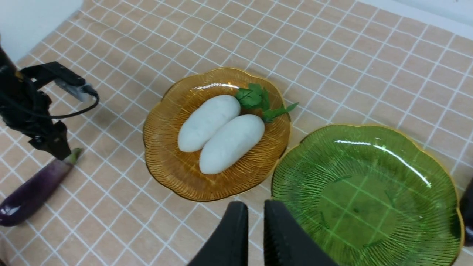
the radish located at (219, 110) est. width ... 44 mm
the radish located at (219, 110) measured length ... 112 mm
